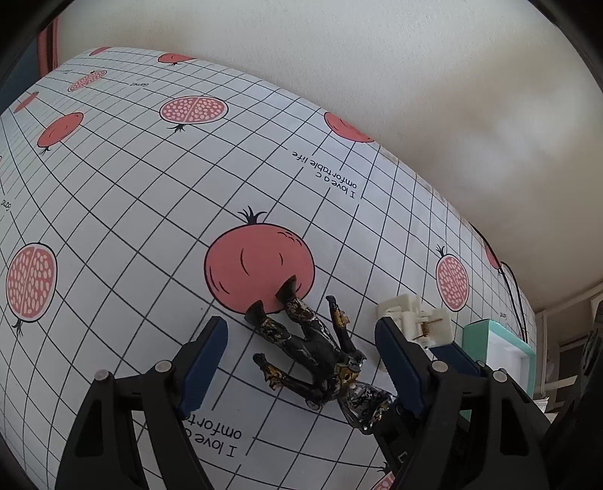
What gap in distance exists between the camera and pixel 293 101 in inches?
8.96

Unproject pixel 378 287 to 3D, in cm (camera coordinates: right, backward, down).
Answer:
(5.8, -16.5, 2.1)

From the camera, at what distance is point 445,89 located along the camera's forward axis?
0.197 m

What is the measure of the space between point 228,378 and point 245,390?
0.011 m

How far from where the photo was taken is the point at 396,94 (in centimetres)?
23.7

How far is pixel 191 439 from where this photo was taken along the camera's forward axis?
87 millimetres

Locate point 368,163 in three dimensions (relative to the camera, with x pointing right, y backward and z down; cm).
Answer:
(7.2, -22.3, -10.1)

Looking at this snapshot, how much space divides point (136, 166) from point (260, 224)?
0.112 metres

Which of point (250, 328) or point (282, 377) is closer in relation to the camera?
point (282, 377)

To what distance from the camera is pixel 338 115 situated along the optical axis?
0.980ft

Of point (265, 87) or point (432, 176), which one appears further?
point (432, 176)

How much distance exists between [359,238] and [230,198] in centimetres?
10.1

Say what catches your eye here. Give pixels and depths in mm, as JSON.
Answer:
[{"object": "black-and-gold figurine", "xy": [320, 354], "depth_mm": 105}]

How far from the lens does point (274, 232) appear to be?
0.502ft

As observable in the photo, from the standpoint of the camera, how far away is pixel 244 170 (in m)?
0.165

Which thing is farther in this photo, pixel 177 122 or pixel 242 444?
pixel 177 122

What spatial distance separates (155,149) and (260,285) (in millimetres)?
142

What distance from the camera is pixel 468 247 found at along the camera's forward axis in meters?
0.241
